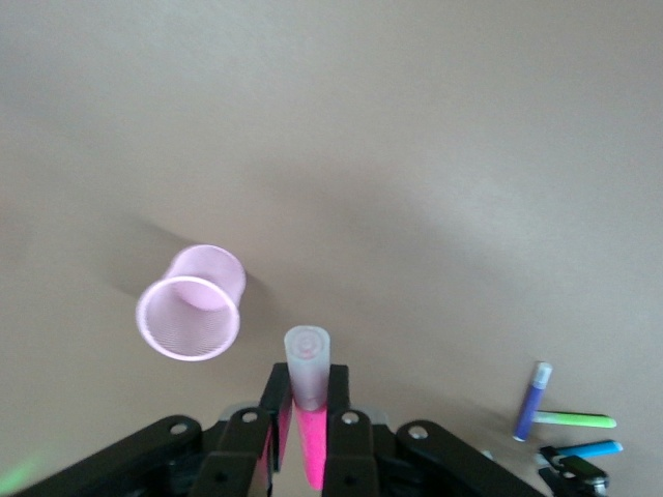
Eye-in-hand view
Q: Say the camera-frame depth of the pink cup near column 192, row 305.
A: 459 mm.
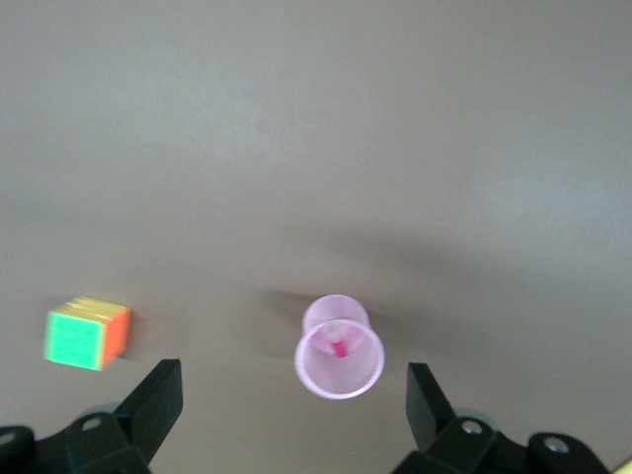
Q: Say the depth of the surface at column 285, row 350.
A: 500 mm.
